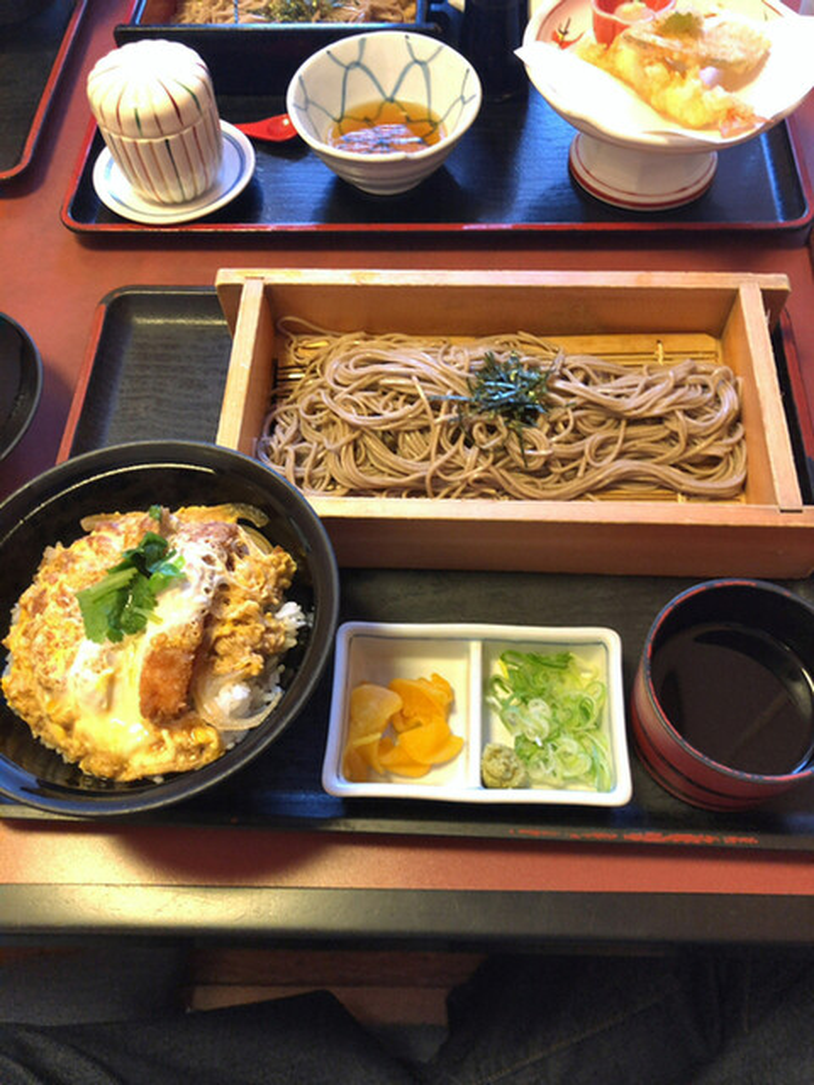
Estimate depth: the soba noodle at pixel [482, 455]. 21.4 inches.
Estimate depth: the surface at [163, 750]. 16.6 inches.
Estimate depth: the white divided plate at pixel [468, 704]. 19.2 inches.
